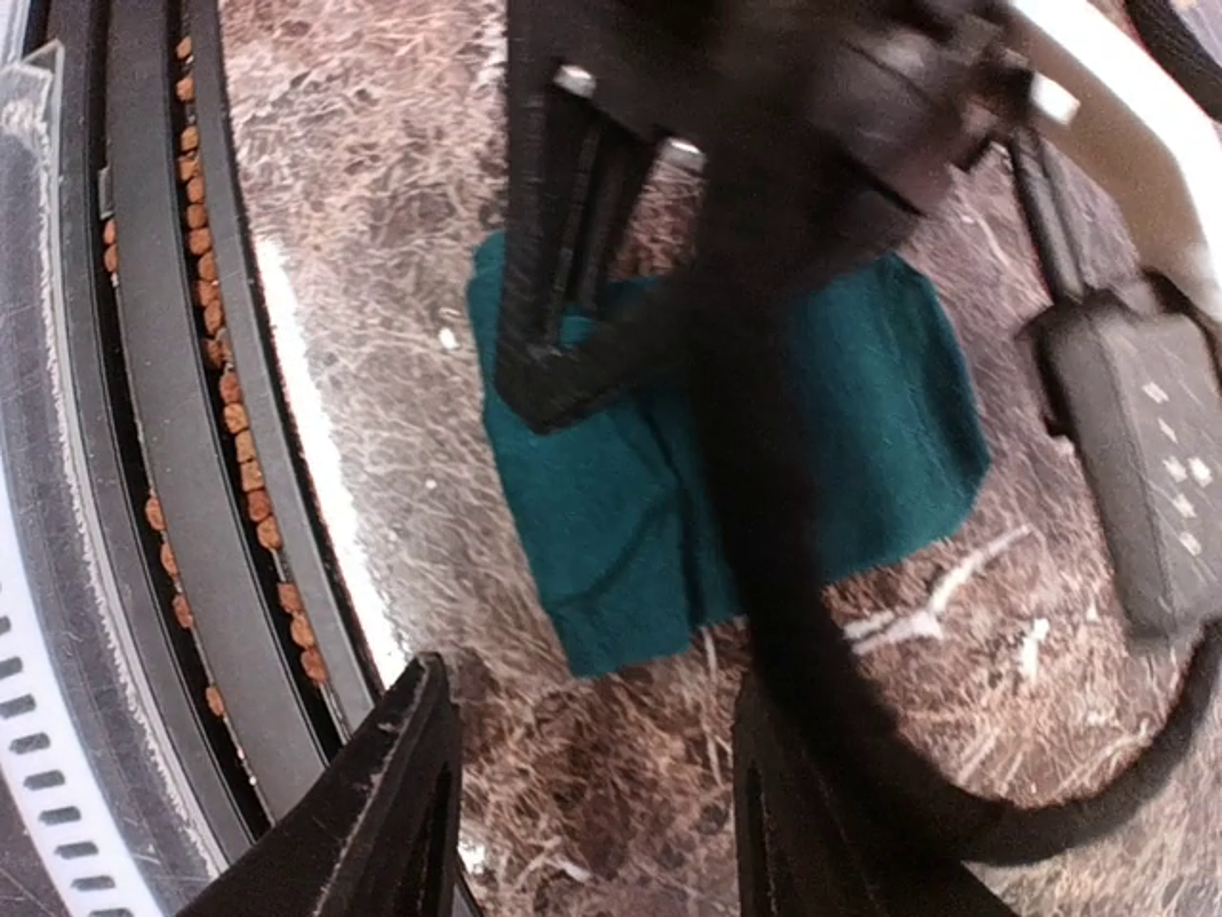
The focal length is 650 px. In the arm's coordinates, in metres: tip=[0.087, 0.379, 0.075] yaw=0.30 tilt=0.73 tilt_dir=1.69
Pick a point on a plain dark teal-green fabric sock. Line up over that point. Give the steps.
Plain dark teal-green fabric sock: pixel (604, 495)
Going straight down, the gripper lands at: (569, 643)
Gap right in the image ≈ 0.007 m
Gap up in the image ≈ 0.028 m
Image right, in the arm's axes = (cos(yaw), sin(yaw)) = (cos(0.30), sin(0.30)) = (0.955, 0.296)
Image up, in the arm's axes = (-sin(yaw), cos(yaw)) = (-0.296, 0.955)
Move = gap right * image right + gap up * image up = 0.007 * (0.955, 0.296) + 0.028 * (-0.296, 0.955) = (-0.002, 0.029) m
Goal = tip + move = (0.087, 0.379) + (-0.002, 0.029) = (0.085, 0.408) m
Distance to move = sqrt((-0.002)^2 + 0.029^2) = 0.029 m
Already lined up (within 0.02 m)? 0.029 >= 0.02, so no
